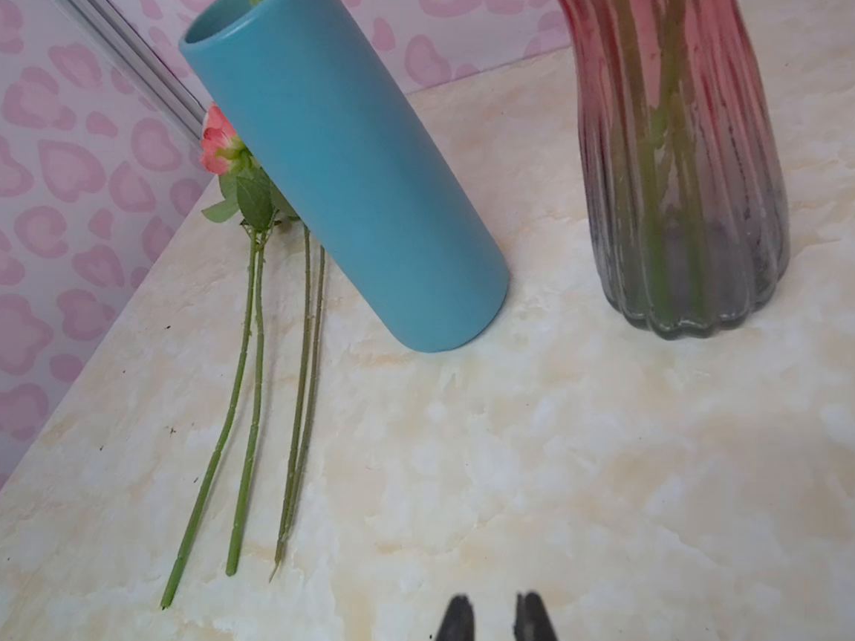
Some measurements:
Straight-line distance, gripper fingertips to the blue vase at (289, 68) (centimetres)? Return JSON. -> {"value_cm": 21.9}
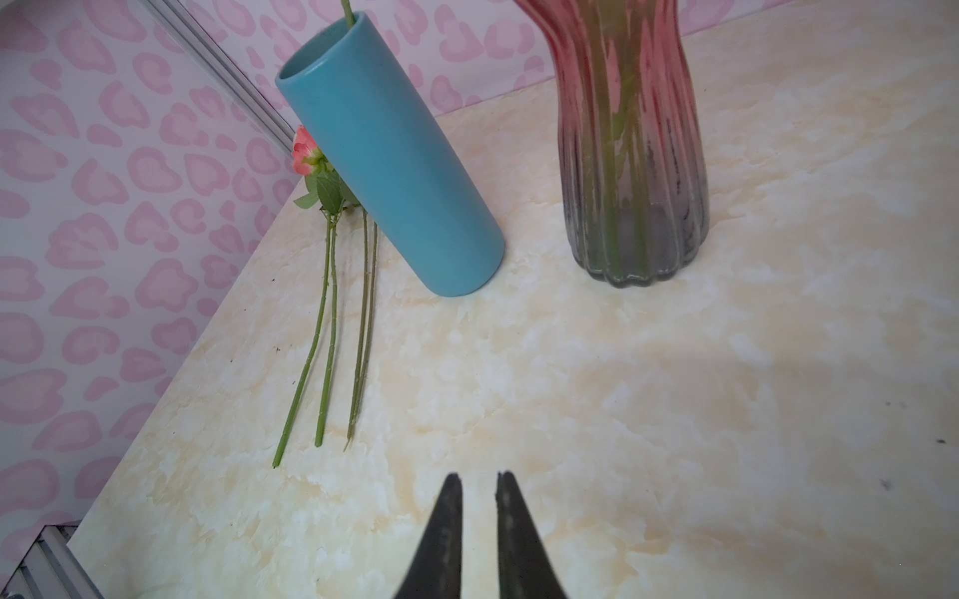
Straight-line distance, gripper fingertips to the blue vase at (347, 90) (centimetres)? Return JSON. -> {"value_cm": 21.5}
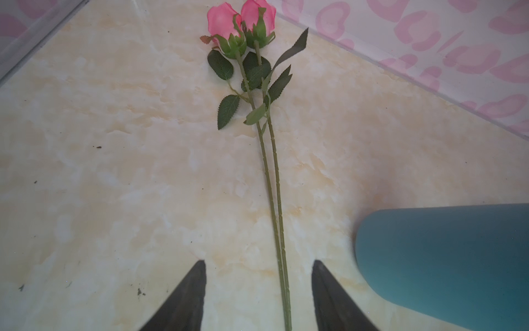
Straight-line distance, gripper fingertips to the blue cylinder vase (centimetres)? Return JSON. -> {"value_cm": 15.0}
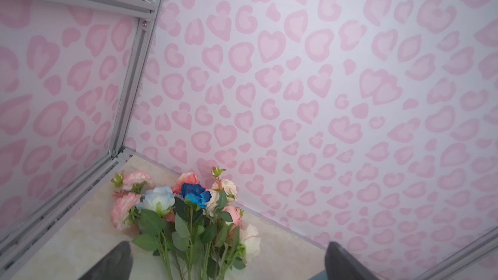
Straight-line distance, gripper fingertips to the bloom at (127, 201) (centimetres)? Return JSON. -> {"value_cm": 41.4}
